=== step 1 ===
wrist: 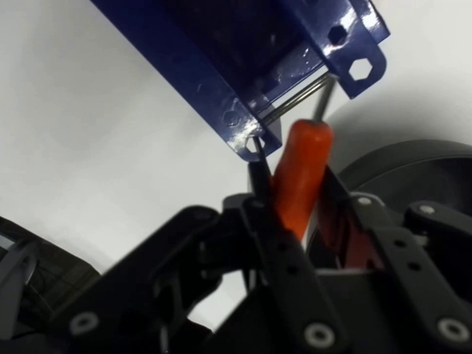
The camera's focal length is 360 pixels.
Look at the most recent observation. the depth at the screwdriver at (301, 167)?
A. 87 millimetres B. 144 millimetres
B.

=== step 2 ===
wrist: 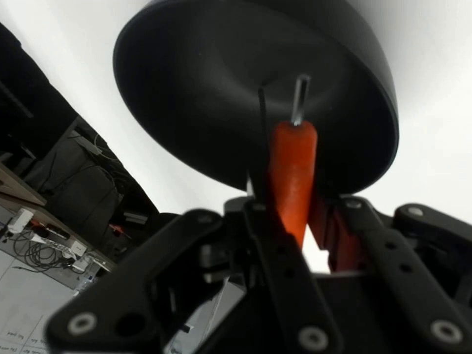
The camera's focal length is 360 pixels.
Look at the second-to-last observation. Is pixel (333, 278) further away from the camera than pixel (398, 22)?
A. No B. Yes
A.

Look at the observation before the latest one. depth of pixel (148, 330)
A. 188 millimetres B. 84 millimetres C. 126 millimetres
B.

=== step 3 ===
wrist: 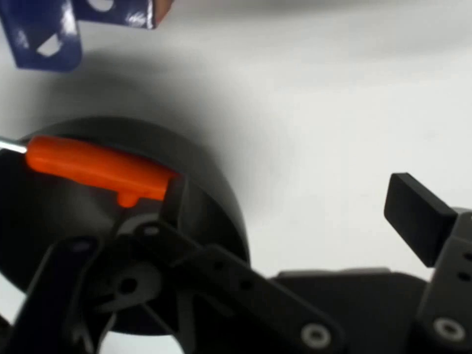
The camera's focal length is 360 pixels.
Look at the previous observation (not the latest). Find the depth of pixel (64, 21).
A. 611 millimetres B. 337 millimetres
B.

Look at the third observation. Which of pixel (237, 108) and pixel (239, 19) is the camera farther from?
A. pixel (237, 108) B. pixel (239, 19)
A.

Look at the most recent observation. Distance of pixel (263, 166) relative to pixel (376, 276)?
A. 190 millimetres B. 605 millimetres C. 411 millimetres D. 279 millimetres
A.

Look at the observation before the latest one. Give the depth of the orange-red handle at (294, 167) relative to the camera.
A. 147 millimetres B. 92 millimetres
A.

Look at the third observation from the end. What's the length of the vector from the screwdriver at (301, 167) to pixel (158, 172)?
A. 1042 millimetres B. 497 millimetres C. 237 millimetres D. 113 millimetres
C.

